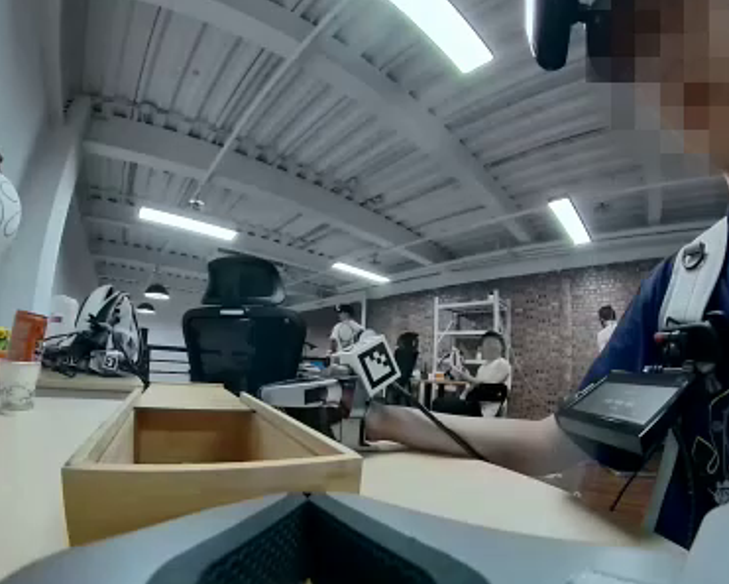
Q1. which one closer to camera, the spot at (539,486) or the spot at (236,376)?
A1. spot at (539,486)

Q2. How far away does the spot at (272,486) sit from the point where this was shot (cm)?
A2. 9.4

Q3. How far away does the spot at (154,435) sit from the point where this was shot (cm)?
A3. 21.1

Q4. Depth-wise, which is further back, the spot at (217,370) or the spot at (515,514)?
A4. spot at (217,370)

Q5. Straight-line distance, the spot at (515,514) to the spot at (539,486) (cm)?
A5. 8.2

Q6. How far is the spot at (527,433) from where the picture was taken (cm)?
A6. 35.9

